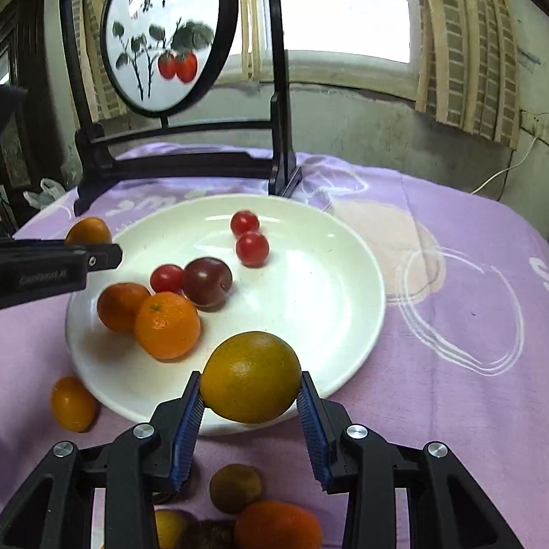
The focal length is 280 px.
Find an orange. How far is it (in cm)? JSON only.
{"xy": [168, 325], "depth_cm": 17.0}
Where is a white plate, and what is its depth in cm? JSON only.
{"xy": [318, 295], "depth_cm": 22.1}
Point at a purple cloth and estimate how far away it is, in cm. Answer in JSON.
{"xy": [482, 360], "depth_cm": 16.1}
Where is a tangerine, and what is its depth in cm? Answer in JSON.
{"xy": [120, 301], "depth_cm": 18.7}
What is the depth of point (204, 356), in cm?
19.1
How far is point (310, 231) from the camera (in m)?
0.262
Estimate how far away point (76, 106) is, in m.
0.307
